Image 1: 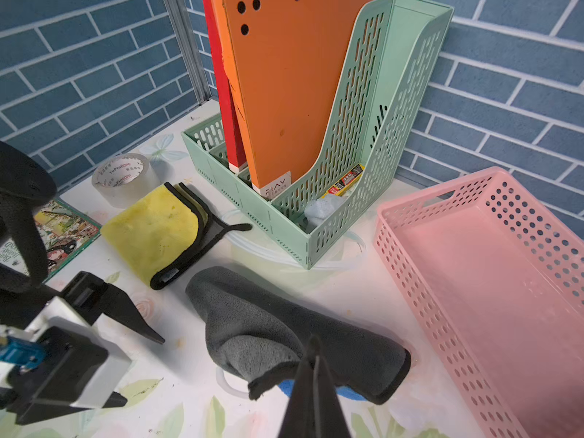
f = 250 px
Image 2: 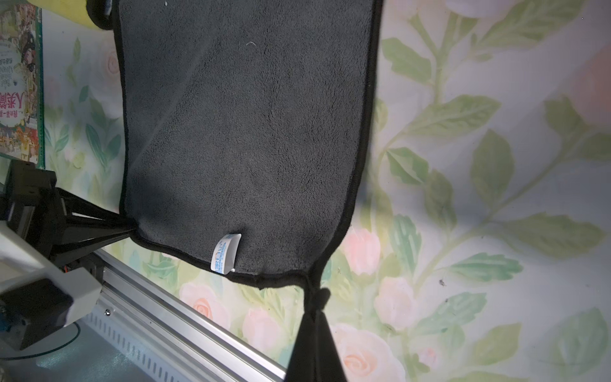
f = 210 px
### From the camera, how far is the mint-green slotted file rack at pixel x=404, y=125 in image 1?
381 millimeters

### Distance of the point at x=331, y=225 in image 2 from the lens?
198 millimeters

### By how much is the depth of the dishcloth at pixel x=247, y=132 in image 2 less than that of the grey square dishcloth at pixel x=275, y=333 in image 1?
85 millimeters

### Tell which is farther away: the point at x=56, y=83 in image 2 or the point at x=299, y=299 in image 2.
The point at x=56, y=83 in image 2

